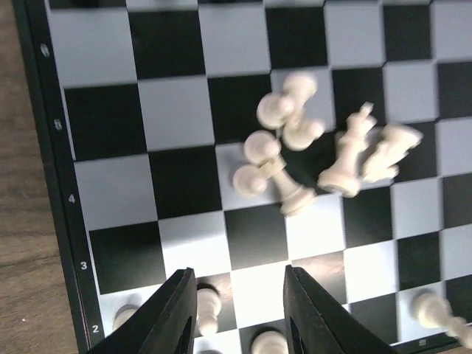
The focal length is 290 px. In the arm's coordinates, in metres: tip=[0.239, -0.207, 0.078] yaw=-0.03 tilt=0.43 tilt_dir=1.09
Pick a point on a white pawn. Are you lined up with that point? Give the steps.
White pawn: pixel (209, 302)
Going straight down, the gripper lands at: (221, 244)
Error right in the picture ≈ -0.006 m
Error up in the picture ≈ -0.026 m
Picture right, in the arm's axes = (cos(yaw), sin(yaw)) = (cos(-0.03), sin(-0.03)) = (1.000, -0.030)
Picture up, in the arm's axes = (-sin(yaw), cos(yaw)) = (0.030, 1.000)
Move = error right · picture right + error up · picture up = -0.006 · (1.000, -0.030) + (-0.026) · (0.030, 1.000) = (-0.007, -0.026) m
New position = tip + move = (0.239, -0.207) + (-0.007, -0.026) = (0.232, -0.233) m
Length of the move = √((-0.007)² + (-0.026)²) = 0.027 m
Lined up (within 0.02 m)? 0.027 ≥ 0.02, so no
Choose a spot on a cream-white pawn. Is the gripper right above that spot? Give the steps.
Cream-white pawn: pixel (431, 309)
Going straight down, the gripper lands at: (221, 244)
Error right in the picture ≈ 0.118 m
Error up in the picture ≈ -0.042 m
Picture right, in the arm's axes = (cos(yaw), sin(yaw)) = (cos(-0.03), sin(-0.03)) = (1.000, -0.030)
Picture up, in the arm's axes = (-sin(yaw), cos(yaw)) = (0.030, 1.000)
Move = error right · picture right + error up · picture up = 0.118 · (1.000, -0.030) + (-0.042) · (0.030, 1.000) = (0.117, -0.046) m
New position = tip + move = (0.239, -0.207) + (0.117, -0.046) = (0.356, -0.253) m
Length of the move = √(0.117² + (-0.046)²) = 0.126 m
Lined up (within 0.02 m)? 0.126 ≥ 0.02, so no
